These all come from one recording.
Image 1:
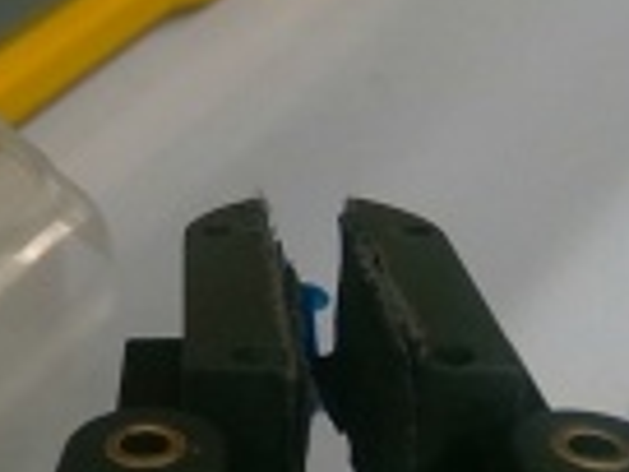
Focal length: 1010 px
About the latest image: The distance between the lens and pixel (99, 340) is two hundred thirty millimetres.
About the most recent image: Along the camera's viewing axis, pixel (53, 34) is two hundred forty-eight millimetres out.
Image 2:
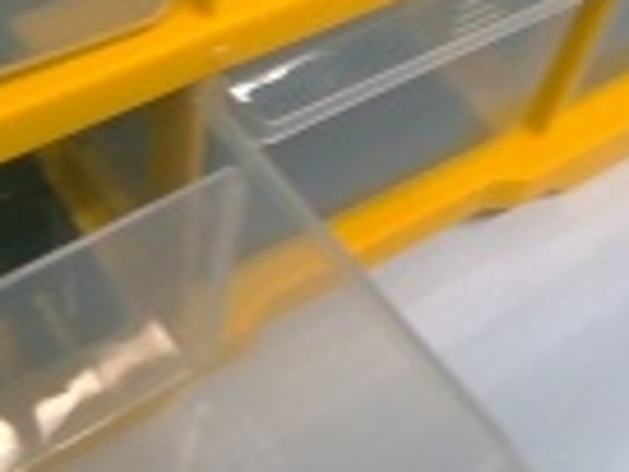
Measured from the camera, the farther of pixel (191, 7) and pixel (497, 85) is pixel (497, 85).
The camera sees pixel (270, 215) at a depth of one hundred seventy-two millimetres.
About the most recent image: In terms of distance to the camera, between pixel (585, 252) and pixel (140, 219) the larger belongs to pixel (585, 252).
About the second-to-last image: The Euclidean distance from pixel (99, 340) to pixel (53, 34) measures seventy-nine millimetres.
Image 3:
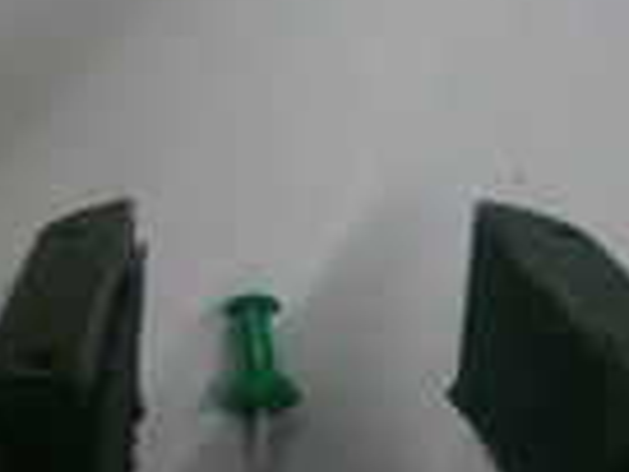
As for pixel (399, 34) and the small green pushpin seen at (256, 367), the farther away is pixel (399, 34).
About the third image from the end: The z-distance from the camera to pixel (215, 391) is seventy-five millimetres.
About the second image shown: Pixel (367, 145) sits two hundred forty-eight millimetres from the camera.
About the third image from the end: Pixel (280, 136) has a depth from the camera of two hundred sixty-eight millimetres.
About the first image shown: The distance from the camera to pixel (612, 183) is two hundred seventy-one millimetres.
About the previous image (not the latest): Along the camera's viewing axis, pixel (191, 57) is one hundred sixty-six millimetres out.
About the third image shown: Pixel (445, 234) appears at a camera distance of one hundred thirty-seven millimetres.
